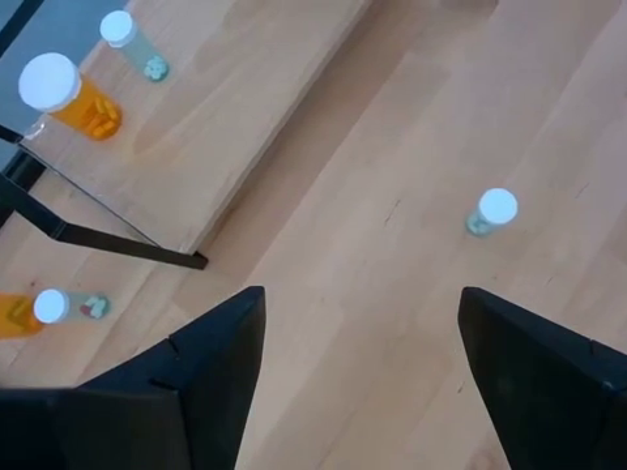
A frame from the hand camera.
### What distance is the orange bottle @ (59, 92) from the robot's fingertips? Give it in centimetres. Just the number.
31.3

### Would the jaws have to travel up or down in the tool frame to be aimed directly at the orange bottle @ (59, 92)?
up

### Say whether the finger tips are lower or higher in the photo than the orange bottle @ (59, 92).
lower

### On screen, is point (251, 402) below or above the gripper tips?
below

